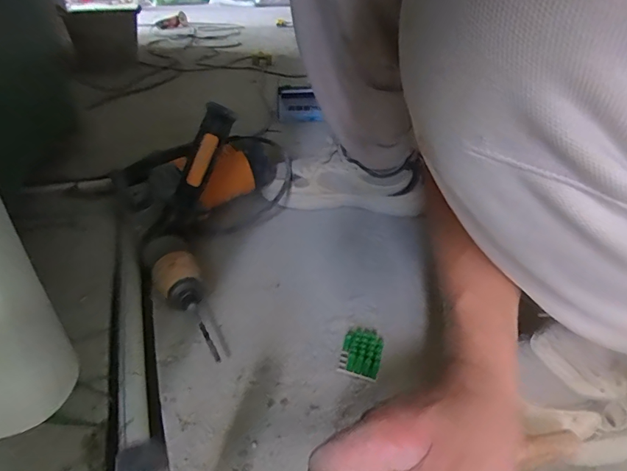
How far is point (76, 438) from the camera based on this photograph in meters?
0.371

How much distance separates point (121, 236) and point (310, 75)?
13.17 inches

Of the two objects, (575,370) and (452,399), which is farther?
(575,370)

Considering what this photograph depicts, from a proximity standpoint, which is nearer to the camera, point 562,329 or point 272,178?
point 562,329

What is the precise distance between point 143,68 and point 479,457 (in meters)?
1.728

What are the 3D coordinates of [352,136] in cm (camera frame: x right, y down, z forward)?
(5.3, -13.4, 57.4)

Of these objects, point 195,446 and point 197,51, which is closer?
point 195,446

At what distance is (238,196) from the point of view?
0.690 m

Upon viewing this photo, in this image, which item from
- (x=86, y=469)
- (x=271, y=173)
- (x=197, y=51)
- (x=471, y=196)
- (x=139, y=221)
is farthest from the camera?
(x=197, y=51)

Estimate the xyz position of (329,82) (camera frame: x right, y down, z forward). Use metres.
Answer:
(0.019, -0.189, 0.518)

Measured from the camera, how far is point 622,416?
0.357 m

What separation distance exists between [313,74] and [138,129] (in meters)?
0.939

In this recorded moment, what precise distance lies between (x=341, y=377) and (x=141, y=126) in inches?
44.57

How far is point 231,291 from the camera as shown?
53.0 centimetres

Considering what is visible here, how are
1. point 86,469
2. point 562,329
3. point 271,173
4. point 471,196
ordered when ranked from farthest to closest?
point 271,173 > point 562,329 > point 86,469 > point 471,196

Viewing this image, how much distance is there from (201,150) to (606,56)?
45.0cm

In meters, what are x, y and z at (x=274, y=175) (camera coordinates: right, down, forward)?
(-0.066, -0.100, 0.705)

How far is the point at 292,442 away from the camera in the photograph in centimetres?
37.9

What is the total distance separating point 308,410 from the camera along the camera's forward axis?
0.403 meters

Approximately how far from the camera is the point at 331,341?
47.3cm

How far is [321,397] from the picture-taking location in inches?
16.31

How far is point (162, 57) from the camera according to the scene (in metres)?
1.785

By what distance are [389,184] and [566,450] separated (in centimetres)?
43.4
